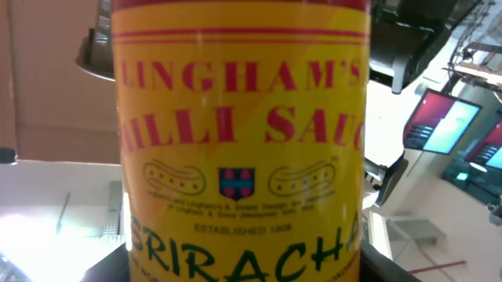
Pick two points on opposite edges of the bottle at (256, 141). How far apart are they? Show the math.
True size ≈ 5.8 cm
Edge pixels: (121, 141), (363, 141)
Size in pixels = 363 − 121 = 242 px
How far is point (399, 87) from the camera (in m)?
0.315
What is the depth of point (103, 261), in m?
0.063
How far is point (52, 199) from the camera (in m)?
3.127
